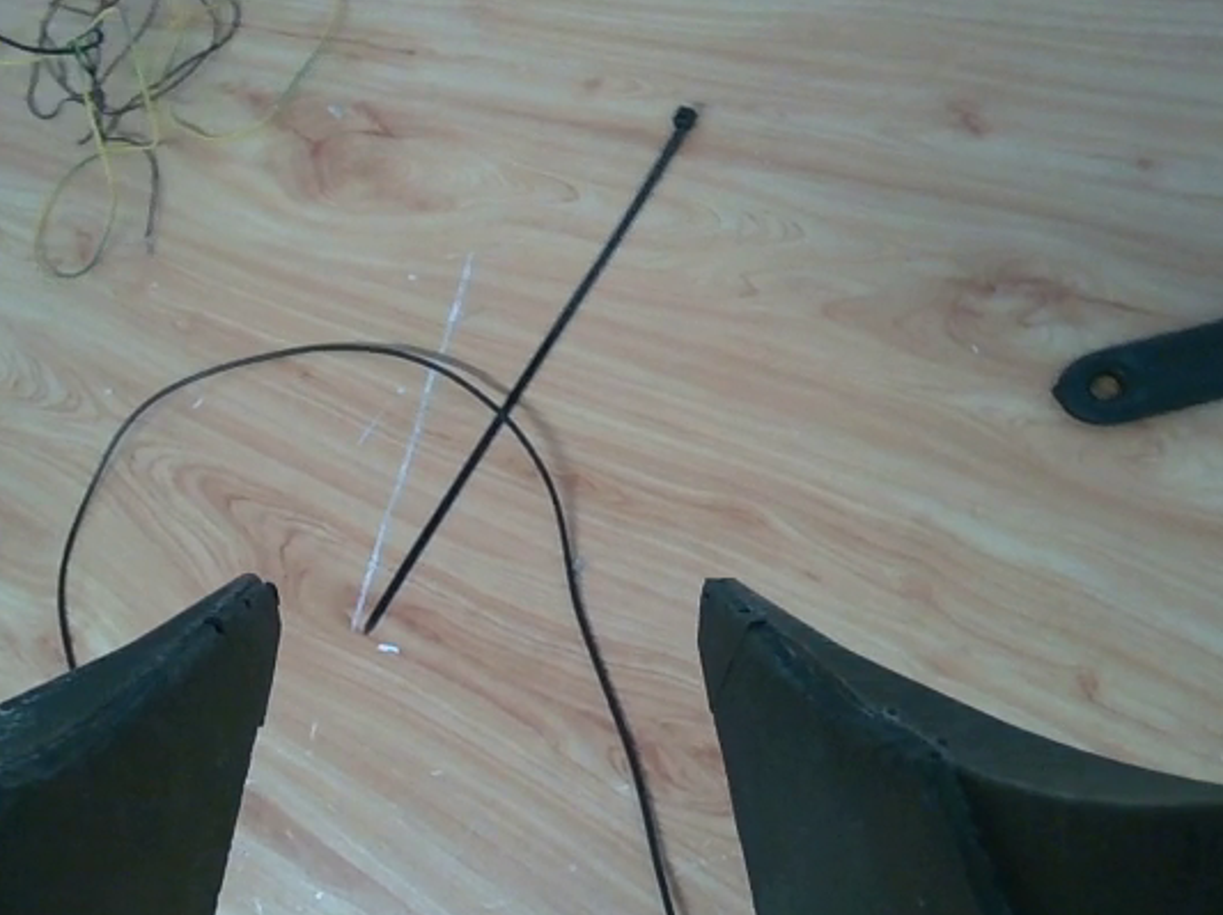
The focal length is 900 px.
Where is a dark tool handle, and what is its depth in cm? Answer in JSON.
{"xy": [1141, 372], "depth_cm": 26.7}
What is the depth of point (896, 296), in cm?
30.9
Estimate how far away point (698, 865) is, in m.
0.292
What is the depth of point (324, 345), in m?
0.409
